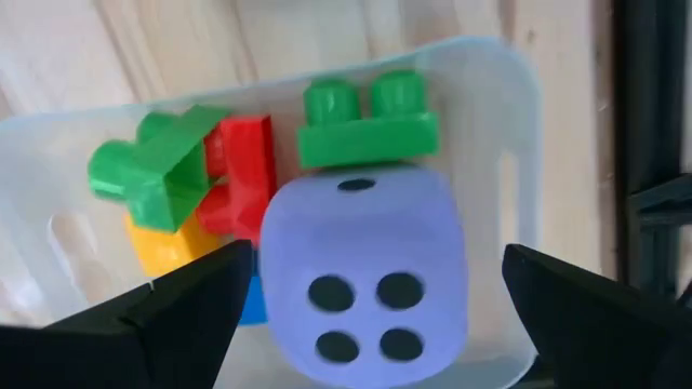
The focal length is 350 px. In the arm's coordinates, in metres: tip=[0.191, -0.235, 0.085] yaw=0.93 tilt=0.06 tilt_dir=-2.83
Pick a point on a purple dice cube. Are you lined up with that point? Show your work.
Purple dice cube: at (367, 275)
Going straight down, the gripper lands at: (379, 239)
Gap right in the image ≈ -0.004 m
Gap up in the image ≈ -0.013 m
Image right, in the arm's axes = (cos(yaw), sin(yaw)) = (cos(0.93), sin(0.93)) = (0.598, 0.802)
Image up, in the arm's axes = (-sin(yaw), cos(yaw)) = (-0.802, 0.598)
Move = gap right × image right + gap up × image up = -0.004 × (0.598, 0.802) + (-0.013) × (-0.802, 0.598) = (0.008, -0.011) m
New position = tip + move = (0.191, -0.235) + (0.008, -0.011) = (0.199, -0.246) m
Length of the move = √(0.008² + (-0.011)²) = 0.014 m
Lined up (within 0.02 m)? 0.014 < 0.02, so yes
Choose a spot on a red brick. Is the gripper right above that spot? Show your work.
Red brick: at (243, 174)
Going straight down, the gripper lands at: (379, 239)
Gap right in the image ≈ -0.061 m
Gap up in the image ≈ 0.010 m
Image right, in the arm's axes = (cos(yaw), sin(yaw)) = (cos(0.93), sin(0.93)) = (0.598, 0.802)
Image up, in the arm's axes = (-sin(yaw), cos(yaw)) = (-0.802, 0.598)
Move = gap right × image right + gap up × image up = -0.061 × (0.598, 0.802) + 0.010 × (-0.802, 0.598) = (-0.044, -0.043) m
New position = tip + move = (0.191, -0.235) + (-0.044, -0.043) = (0.147, -0.278) m
Length of the move = √((-0.044)² + (-0.043)²) = 0.062 m
Lined up (within 0.02 m)? 0.062 ≥ 0.02, so no
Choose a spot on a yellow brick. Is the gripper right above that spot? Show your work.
Yellow brick: at (163, 243)
Going straight down, the gripper lands at: (379, 239)
Gap right in the image ≈ -0.104 m
Gap up in the image ≈ -0.025 m
Image right, in the arm's axes = (cos(yaw), sin(yaw)) = (cos(0.93), sin(0.93)) = (0.598, 0.802)
Image up, in the arm's axes = (-sin(yaw), cos(yaw)) = (-0.802, 0.598)
Move = gap right × image right + gap up × image up = -0.104 × (0.598, 0.802) + (-0.025) × (-0.802, 0.598) = (-0.042, -0.098) m
New position = tip + move = (0.191, -0.235) + (-0.042, -0.098) = (0.149, -0.333) m
Length of the move = √((-0.042)² + (-0.098)²) = 0.107 m
Lined up (within 0.02 m)? 0.107 ≥ 0.02, so no
